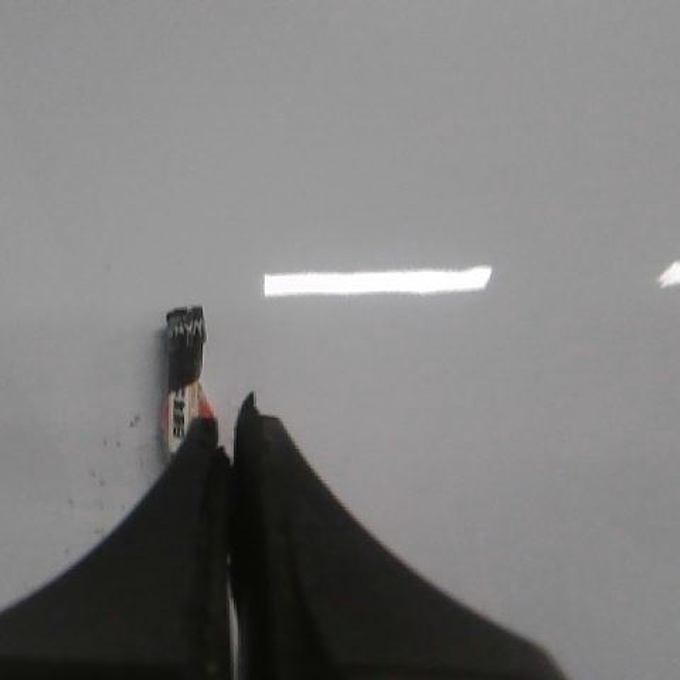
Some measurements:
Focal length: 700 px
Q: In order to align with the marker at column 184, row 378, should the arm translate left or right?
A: Left.
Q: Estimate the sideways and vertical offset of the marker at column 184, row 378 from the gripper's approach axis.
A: 2.5 cm left / 9.2 cm down.
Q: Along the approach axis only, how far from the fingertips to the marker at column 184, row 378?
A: 23.9 cm.
